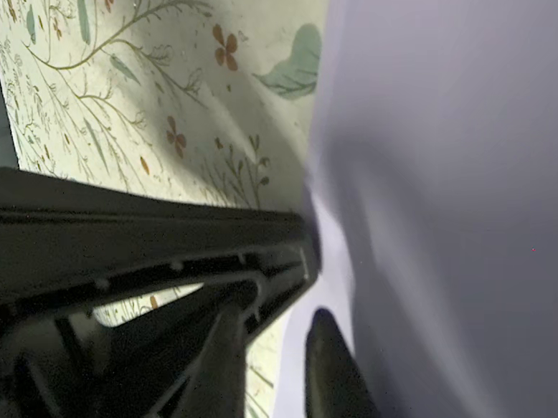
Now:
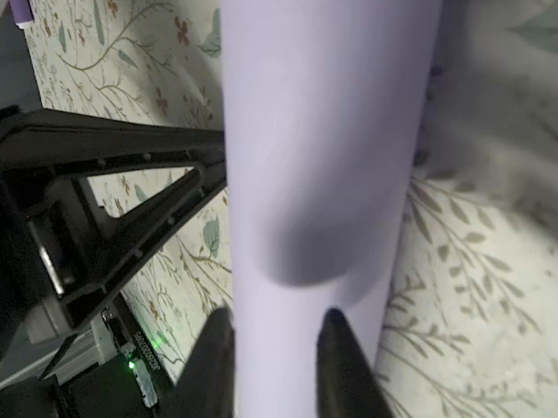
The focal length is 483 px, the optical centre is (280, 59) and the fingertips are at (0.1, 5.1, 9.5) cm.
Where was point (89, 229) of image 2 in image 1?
[68, 362]
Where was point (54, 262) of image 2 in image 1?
out of view
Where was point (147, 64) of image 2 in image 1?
[156, 83]
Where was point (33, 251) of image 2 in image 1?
out of view
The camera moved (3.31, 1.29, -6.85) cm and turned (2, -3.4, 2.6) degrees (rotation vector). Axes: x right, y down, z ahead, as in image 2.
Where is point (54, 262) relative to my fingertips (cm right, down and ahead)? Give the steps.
In image 1: out of view, so can't triangulate
Estimated depth ≈ 15.4 cm
Right of the camera ≈ -7.2 cm
Down from the camera ≈ 6.0 cm
Offset = (right, down, depth) − fingertips = (-7.2, 6.0, 15.4) − (0.1, 5.1, 9.5) = (-7.3, 0.9, 5.9) cm
Between the fingers? no
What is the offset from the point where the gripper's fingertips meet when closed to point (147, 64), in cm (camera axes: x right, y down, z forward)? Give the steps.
In image 1: (156, 83)
Lens distortion: small
Corrected for the turn = (156, 83) rotated by (-2, 3.4, -2.6) degrees = (187, 104)
Parallax in x = 187 − 147 = 40 px
Pixels from centre = 187 − 280 = -93 px
Depth = (focal length × move right − pixels from centre × move ahead) / parallax = (483 × 3.31 − (-93) × (-6.85)) / 40 = (1598.73 − 637.05) / 40 = 961.68 / 40 = 24.0 cm
Right of the camera = (x − centre x) × depth / focal length = (147 − 280) × 24.0 / 483 = -6.6 cm
Down from the camera = (y − centre y) × depth / focal length = (64 − 59) × 24.0 / 483 = 0.2 cm
Offset = (right, down, depth) − fingertips = (-6.6, 0.2, 24.0) − (0.1, 5.1, 9.5) = (-6.7, -4.9, 14.5) cm
Between the fingers? no
